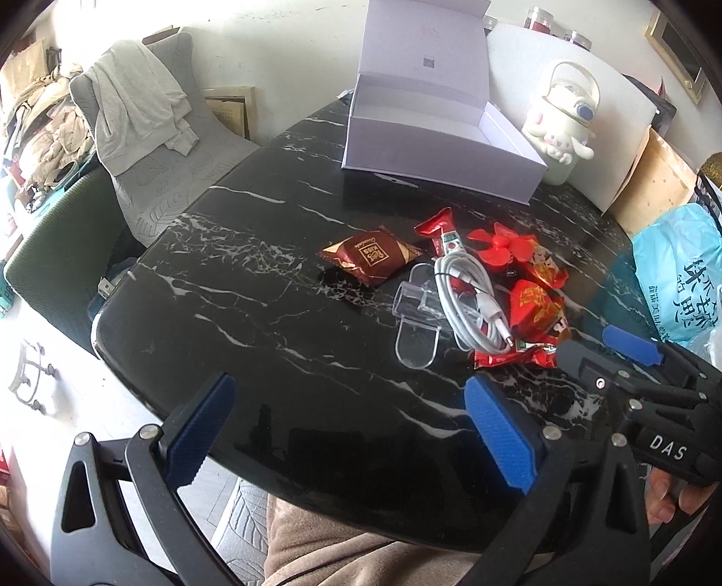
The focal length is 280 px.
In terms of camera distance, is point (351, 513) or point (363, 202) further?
point (363, 202)

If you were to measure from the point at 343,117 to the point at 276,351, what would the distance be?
346 mm

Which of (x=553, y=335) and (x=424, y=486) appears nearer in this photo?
(x=424, y=486)

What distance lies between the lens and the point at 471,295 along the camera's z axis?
0.178 metres

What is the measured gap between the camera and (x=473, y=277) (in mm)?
181

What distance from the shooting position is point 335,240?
21.1 centimetres

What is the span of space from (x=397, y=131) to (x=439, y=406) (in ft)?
0.761

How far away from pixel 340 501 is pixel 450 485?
2.45 inches

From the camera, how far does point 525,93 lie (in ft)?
1.021

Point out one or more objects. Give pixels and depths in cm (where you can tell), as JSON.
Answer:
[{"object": "brown chocolate packet", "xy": [372, 261], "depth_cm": 18.8}, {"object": "grey garment", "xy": [140, 112]}, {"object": "black marble table", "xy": [270, 315], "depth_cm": 17.2}, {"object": "red fan", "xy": [501, 246], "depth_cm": 18.8}, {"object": "white cartoon-dog kettle", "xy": [564, 130], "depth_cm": 23.1}, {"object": "blue plastic bag", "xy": [676, 280]}]

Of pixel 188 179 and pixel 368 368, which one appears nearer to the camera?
pixel 368 368

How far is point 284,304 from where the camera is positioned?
177 mm

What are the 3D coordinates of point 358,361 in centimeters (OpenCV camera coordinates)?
(0.4, 4.2, 16.0)

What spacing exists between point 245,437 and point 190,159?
2.780 ft

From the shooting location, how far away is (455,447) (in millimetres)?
134

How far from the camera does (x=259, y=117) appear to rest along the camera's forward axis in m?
0.803

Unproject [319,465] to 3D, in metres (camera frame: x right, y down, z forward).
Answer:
(-0.017, 0.094, 0.125)

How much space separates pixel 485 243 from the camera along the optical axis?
7.59 inches
